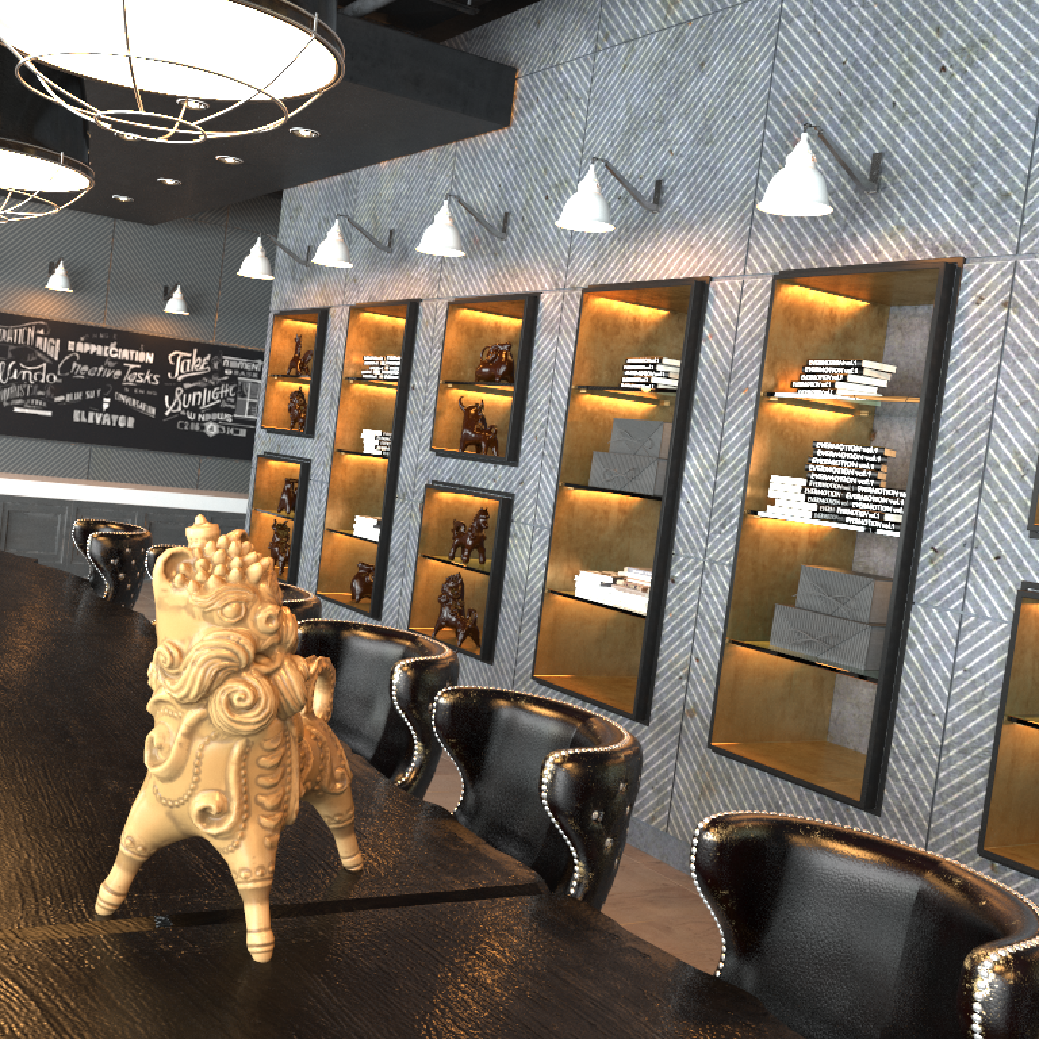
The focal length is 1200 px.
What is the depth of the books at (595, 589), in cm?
542.3
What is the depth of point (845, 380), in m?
4.40
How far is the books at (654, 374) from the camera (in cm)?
523.8
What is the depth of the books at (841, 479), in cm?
433.1
